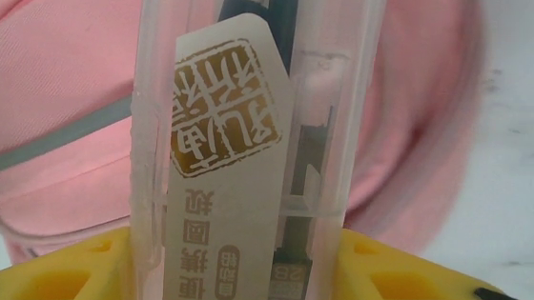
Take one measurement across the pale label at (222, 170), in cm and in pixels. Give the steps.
True size: about 2.1 cm
Endpoints: (171, 168), (283, 174)
Apparent size = sqrt((283 - 171)^2 + (174 - 168)^2) = 112 px
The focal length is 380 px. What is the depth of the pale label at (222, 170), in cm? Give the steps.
Depth = focal length * true size / apparent size = 380 * 2.1 / 112 = 7.1 cm
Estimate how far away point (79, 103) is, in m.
0.209
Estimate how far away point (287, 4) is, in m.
0.072
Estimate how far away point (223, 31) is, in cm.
6.9
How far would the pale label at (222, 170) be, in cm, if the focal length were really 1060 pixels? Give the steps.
Depth = focal length * true size / apparent size = 1060 * 2.1 / 112 = 19.9 cm
